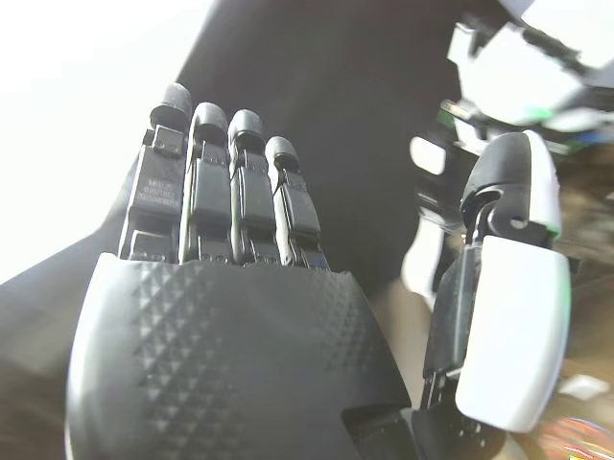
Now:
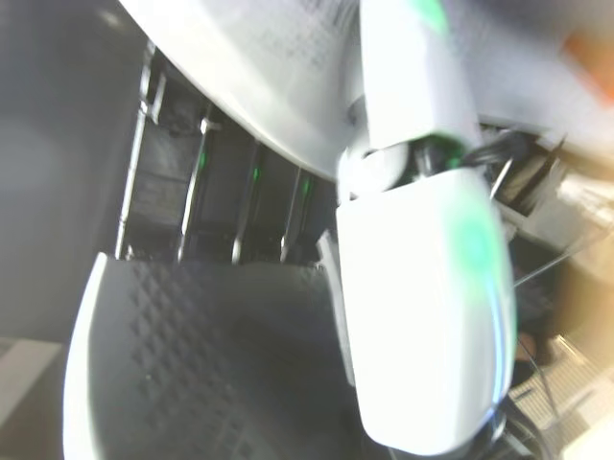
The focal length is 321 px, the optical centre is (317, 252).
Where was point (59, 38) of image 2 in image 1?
out of view
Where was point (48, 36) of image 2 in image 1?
out of view
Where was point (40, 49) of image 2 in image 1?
out of view
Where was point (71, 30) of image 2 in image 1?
out of view
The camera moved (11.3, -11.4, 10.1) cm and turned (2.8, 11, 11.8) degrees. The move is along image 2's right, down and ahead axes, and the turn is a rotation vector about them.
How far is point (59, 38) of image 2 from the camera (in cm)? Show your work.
Same point in image 1: out of view, so can't triangulate
Depth by eye ≈ 55.5 cm
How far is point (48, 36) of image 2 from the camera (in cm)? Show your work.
Same point in image 1: out of view, so can't triangulate
Depth by eye ≈ 54.8 cm
